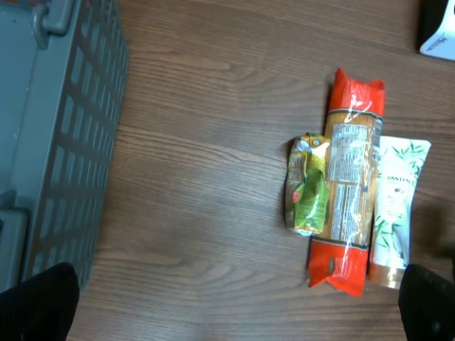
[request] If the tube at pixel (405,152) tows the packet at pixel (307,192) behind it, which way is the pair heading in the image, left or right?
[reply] right
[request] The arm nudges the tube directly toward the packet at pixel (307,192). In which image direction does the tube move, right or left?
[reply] left
